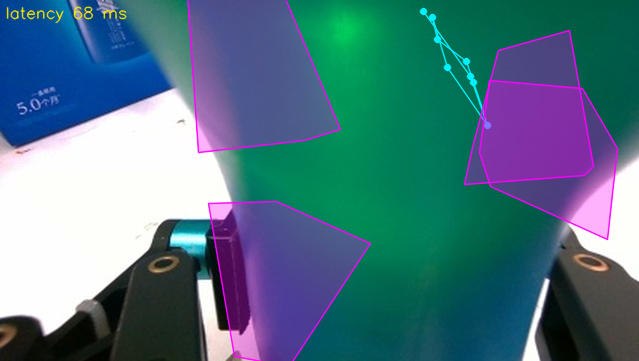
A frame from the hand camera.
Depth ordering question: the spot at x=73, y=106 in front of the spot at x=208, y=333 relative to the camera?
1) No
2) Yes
1)
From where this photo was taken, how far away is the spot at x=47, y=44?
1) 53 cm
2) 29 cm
2)
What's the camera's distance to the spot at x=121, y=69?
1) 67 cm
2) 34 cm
2)
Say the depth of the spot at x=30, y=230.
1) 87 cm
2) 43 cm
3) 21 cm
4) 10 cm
3)
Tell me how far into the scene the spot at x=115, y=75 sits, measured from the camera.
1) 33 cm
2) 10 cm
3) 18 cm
1)
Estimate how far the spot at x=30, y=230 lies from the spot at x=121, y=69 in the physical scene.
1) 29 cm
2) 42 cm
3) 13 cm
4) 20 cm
4)
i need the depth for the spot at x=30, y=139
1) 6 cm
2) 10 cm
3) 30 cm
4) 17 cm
3)
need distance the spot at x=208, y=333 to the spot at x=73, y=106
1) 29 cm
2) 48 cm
1)
